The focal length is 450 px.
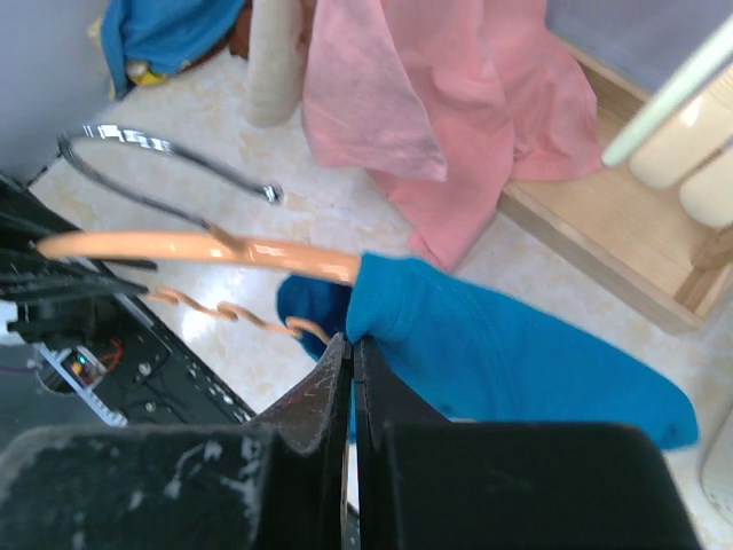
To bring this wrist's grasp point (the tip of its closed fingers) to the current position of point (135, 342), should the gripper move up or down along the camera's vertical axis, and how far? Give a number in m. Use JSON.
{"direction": "down", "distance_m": 0.064}

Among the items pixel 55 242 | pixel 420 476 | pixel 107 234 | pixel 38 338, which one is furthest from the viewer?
pixel 38 338

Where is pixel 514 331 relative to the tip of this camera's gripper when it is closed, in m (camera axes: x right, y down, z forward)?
(0.066, 0.002, 0.038)

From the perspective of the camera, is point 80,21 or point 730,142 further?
point 80,21

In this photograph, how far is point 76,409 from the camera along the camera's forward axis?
0.574m

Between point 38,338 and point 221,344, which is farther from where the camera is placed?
point 221,344

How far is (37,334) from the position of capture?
46.5cm

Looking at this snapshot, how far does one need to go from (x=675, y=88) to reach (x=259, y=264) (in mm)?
193

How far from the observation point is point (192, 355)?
1.936ft

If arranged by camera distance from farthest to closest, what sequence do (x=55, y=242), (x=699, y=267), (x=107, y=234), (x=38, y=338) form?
(x=699, y=267), (x=38, y=338), (x=55, y=242), (x=107, y=234)

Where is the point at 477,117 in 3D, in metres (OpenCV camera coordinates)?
(0.140, -0.204, 0.566)

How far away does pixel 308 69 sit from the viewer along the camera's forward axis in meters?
0.363

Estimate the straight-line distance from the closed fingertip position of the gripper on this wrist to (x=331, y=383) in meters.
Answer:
0.051

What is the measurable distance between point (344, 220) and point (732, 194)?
47.5 centimetres

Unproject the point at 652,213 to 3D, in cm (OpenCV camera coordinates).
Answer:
(38.9, -8.9, 60.5)

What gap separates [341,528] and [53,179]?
77.8cm

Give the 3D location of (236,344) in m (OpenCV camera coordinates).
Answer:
(-0.172, 0.087, 0.593)

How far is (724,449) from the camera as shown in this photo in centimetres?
51.1

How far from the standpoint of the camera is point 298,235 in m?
0.625

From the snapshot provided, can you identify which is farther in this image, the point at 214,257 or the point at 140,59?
the point at 140,59

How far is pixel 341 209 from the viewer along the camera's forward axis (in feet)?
2.070

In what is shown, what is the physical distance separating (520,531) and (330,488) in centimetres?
2.7

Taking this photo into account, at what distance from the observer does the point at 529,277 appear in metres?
0.596

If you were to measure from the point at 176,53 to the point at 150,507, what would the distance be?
2.501 feet

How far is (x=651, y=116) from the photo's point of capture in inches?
7.97

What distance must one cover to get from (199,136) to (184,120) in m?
0.038

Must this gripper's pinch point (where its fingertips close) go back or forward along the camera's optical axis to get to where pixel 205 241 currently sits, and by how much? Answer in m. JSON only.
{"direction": "forward", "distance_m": 0.024}
